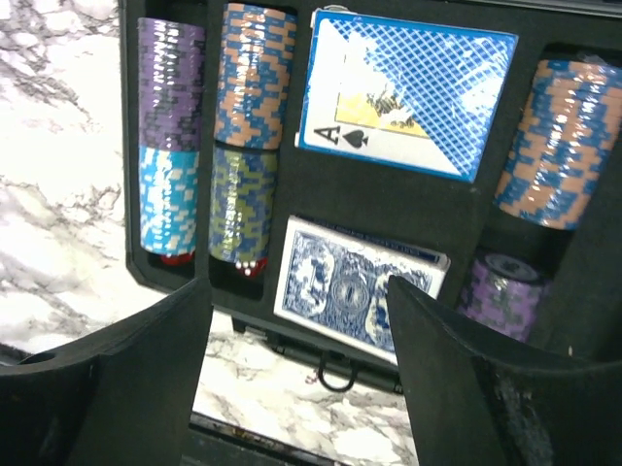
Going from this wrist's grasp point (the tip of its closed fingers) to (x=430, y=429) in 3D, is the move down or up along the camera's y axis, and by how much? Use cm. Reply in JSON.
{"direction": "down", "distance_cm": 2.9}

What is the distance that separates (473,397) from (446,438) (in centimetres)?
2.1

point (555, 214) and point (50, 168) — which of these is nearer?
point (555, 214)

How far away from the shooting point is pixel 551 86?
0.159 meters

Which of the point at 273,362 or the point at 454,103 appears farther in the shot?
the point at 273,362

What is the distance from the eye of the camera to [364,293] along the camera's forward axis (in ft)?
0.701

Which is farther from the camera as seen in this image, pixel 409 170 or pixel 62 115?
pixel 62 115

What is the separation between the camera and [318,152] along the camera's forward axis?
0.682 ft

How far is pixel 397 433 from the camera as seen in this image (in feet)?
1.062

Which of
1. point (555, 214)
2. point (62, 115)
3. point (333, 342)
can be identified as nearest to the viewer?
point (555, 214)

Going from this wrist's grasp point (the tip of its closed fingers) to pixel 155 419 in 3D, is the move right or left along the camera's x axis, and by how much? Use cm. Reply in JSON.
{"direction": "left", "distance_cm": 3.4}

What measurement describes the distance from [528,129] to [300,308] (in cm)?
15.4

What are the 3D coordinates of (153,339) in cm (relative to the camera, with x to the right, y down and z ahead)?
(-4.0, 2.6, 9.4)

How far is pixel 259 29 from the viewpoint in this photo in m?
0.182

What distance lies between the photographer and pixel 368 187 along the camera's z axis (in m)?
0.206

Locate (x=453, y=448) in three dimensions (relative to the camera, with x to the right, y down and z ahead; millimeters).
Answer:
(29, 44, 78)

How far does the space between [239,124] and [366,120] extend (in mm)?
66

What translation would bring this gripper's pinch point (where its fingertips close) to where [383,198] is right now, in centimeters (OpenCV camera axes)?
(4.3, -4.0, 5.7)

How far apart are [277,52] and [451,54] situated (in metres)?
0.082

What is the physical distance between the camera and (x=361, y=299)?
0.708 feet

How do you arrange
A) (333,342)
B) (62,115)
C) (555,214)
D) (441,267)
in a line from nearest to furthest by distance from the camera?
(555,214) < (441,267) < (333,342) < (62,115)

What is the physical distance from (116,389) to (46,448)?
0.054 ft

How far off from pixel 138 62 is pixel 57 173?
0.591 ft

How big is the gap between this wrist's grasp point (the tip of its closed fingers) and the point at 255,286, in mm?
118

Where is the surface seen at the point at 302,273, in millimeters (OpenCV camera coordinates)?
(-7, 22, 227)

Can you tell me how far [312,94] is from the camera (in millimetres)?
189

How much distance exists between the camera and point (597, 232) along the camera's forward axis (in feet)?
0.591
